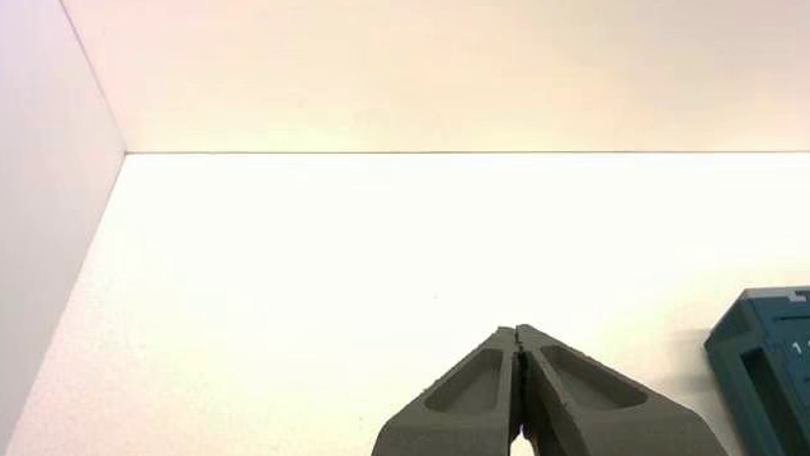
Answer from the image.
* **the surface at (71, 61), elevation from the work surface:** 13cm
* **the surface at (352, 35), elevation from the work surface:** 15cm
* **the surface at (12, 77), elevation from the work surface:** 17cm
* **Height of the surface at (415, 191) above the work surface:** 0cm
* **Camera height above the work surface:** 45cm
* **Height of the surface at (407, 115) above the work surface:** 5cm
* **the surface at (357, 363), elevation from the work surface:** 0cm
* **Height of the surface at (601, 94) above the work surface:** 9cm
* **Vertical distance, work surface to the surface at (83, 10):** 17cm
